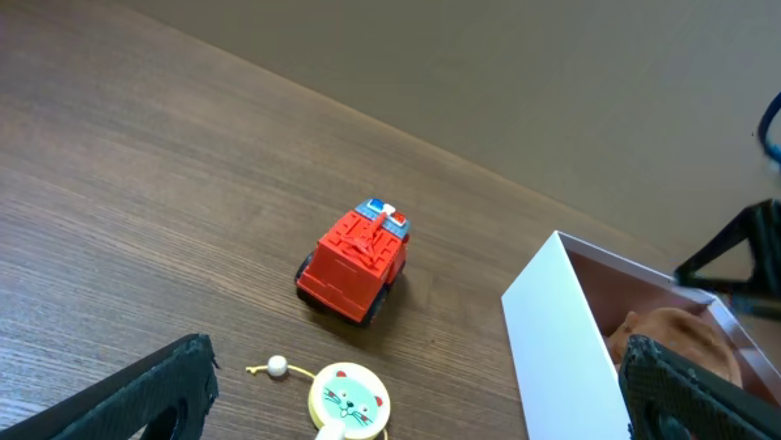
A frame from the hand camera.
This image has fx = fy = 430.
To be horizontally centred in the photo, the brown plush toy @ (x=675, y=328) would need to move left.
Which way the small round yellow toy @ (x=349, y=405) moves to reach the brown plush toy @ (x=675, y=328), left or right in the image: right.
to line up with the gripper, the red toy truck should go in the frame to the right.
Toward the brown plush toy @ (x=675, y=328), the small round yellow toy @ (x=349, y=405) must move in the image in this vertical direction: up.
